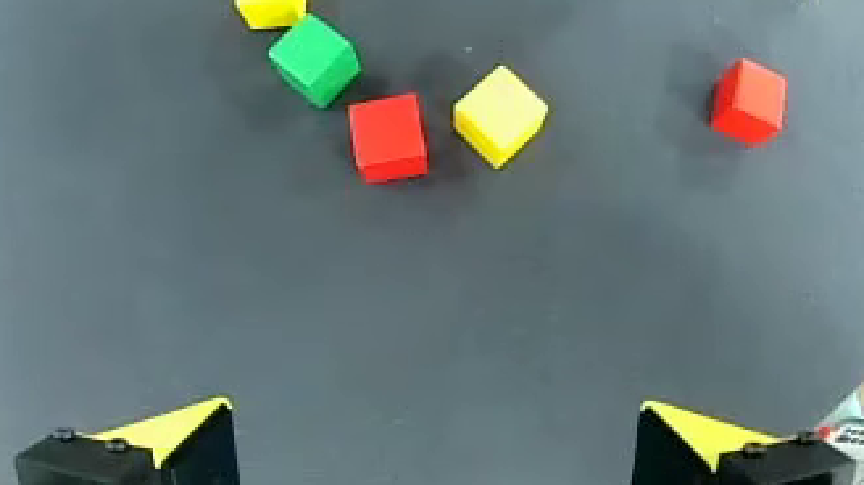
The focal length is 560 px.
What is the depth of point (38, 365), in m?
0.251
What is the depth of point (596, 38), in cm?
28.0
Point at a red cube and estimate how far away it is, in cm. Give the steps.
Location: (388, 135)
Edge pixels: (352, 144), (425, 133)
Size in the image = √((425 − 352)² + (144 − 133)²) = 74 px
Actual size ≈ 3.2 cm
Depth = focal length × actual size / size in the image = 560 × 3.2 / 74 = 24.2 cm
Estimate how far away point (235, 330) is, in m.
0.253
